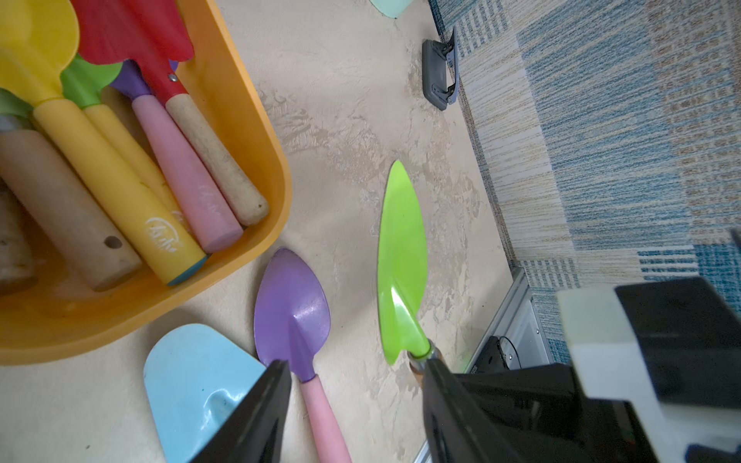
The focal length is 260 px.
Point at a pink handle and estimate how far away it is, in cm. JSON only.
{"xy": [217, 228], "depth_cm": 15.5}
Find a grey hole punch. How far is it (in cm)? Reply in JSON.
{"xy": [441, 95], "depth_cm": 42.2}
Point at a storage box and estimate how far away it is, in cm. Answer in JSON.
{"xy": [58, 319], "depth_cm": 13.6}
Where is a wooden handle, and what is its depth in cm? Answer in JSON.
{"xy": [245, 200], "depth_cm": 17.0}
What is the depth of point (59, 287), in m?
0.144
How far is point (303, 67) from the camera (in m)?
0.279
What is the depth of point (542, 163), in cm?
49.3
